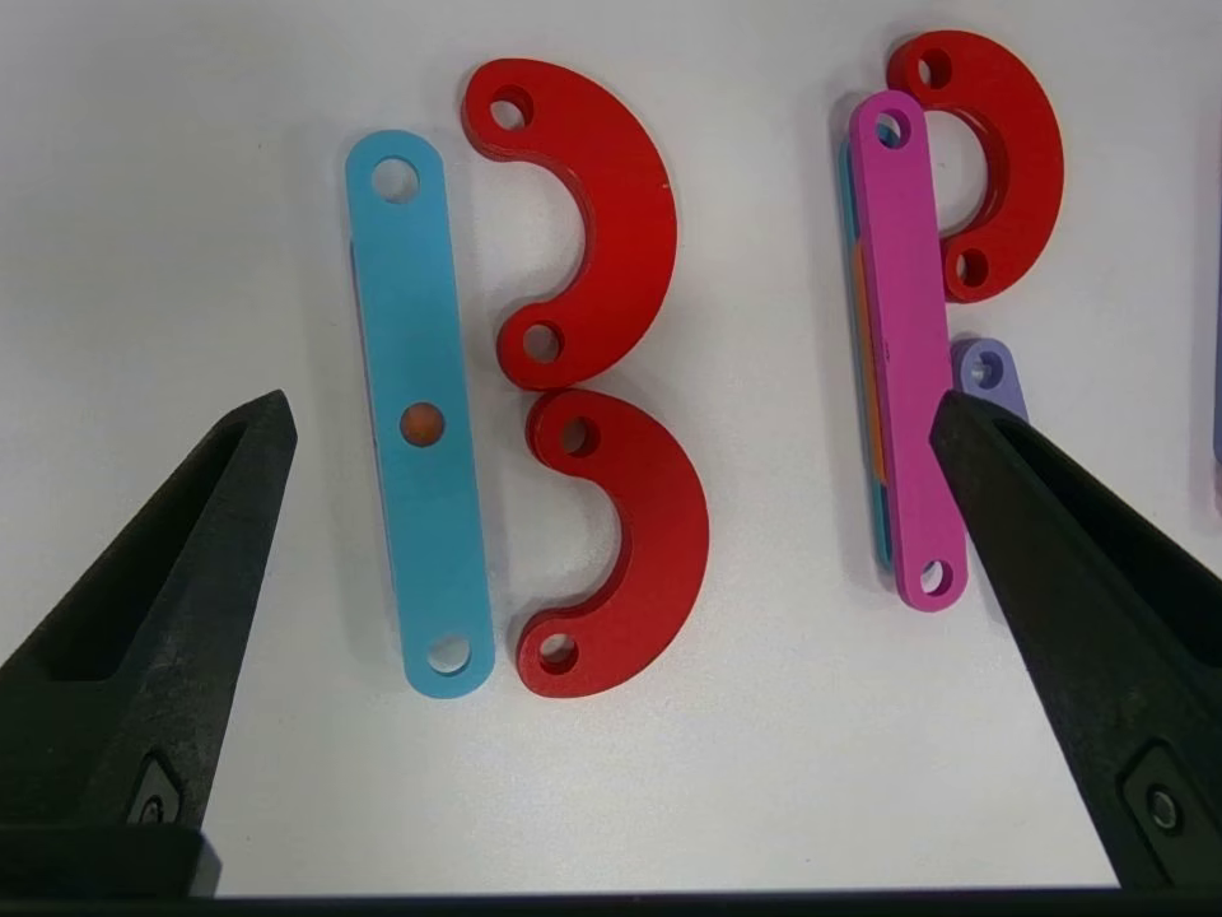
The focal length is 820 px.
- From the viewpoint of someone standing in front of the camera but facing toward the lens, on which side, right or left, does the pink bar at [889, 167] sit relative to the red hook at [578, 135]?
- left
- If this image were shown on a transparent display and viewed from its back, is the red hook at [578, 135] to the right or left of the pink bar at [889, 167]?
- right
